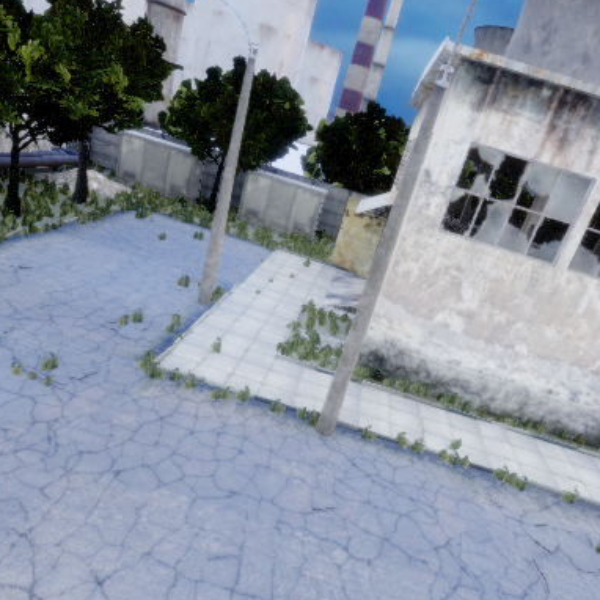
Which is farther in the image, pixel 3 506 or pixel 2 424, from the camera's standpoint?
pixel 2 424

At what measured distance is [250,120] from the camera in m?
32.1

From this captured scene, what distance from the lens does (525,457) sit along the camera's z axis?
1481 centimetres

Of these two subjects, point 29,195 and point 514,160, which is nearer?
point 29,195

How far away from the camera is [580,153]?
14.5 m

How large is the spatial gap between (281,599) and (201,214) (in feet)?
93.2

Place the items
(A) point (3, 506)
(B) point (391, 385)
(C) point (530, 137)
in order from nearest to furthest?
1. (A) point (3, 506)
2. (C) point (530, 137)
3. (B) point (391, 385)

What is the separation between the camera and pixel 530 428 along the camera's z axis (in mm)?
16882

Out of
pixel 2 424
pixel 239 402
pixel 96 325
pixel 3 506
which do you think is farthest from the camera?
pixel 96 325

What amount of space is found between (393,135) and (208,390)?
101 ft

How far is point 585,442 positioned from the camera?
651 inches

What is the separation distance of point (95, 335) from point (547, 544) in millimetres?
13354

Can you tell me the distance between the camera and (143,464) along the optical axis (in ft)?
33.9

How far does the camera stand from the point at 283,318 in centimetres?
2057

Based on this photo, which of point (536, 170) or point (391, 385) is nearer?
point (391, 385)

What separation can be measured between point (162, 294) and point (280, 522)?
1188 centimetres

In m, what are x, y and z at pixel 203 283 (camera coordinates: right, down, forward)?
(-3.65, -0.51, 19.42)

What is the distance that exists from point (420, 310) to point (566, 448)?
6768 mm

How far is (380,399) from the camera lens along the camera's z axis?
1595cm

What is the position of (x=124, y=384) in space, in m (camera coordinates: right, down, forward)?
(-4.53, 2.25, 13.01)

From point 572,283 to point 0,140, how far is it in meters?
31.0

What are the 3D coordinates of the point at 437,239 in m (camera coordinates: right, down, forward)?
(4.27, -1.77, 15.72)

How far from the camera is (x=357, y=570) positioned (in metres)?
8.99
